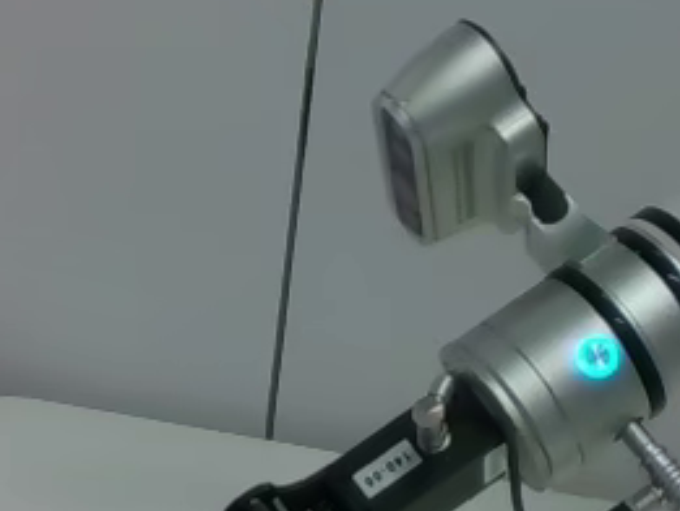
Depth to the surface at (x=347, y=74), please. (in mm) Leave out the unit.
832
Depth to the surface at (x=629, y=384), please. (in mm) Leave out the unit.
483
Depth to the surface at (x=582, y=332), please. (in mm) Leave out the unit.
483
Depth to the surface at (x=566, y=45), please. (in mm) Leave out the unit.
813
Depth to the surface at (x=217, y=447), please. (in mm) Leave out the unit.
817
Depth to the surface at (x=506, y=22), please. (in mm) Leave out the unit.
816
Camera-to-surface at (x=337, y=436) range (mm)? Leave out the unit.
860
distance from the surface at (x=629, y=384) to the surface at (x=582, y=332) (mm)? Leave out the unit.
21
